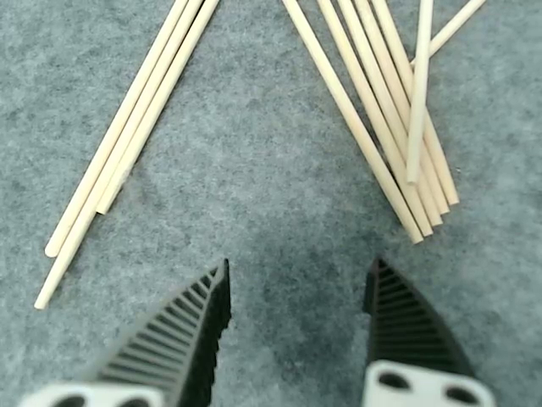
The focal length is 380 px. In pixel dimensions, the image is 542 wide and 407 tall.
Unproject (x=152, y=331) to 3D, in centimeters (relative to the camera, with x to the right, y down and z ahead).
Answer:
(-2.6, 3.2, 9.4)

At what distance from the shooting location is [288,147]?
161mm

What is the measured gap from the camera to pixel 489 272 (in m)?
0.146

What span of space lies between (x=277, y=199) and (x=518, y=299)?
97 mm

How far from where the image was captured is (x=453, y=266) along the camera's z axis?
147 mm

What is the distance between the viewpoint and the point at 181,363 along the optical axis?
84 millimetres

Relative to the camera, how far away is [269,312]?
147mm

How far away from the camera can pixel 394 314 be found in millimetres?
91

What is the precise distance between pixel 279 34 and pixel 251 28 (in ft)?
0.043

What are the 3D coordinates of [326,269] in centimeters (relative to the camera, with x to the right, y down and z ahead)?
(2.5, 2.7, 14.9)

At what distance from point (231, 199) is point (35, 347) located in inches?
3.71

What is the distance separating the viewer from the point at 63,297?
15.3 cm

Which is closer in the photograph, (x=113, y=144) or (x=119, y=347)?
(x=119, y=347)

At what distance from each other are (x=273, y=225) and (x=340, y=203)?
1.10 inches

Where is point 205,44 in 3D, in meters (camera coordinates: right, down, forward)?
(-0.026, -0.070, 0.175)

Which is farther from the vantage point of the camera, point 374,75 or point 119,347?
point 374,75

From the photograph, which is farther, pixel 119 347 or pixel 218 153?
pixel 218 153

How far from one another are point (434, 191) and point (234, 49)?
104mm

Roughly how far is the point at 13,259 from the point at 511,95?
216 millimetres

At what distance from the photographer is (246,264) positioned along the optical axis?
15.1 centimetres

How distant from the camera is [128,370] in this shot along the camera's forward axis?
0.082 meters
